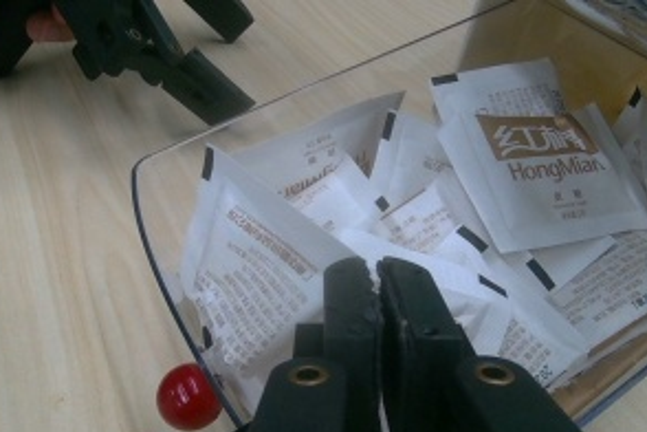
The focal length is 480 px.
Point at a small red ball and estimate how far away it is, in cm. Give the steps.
Location: (185, 400)
Opposite edges: (171, 372), (199, 427)
Size in pixels = √((199 − 171)² + (427 − 372)²) = 62 px
Physical size ≈ 1.5 cm
Depth = focal length × physical size / size in pixels = 480 × 1.5 / 62 = 11.6 cm
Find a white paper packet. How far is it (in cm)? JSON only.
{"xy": [553, 188], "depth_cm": 14.7}
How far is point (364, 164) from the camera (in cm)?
16.5
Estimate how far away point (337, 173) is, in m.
0.160
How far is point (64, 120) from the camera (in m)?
0.233
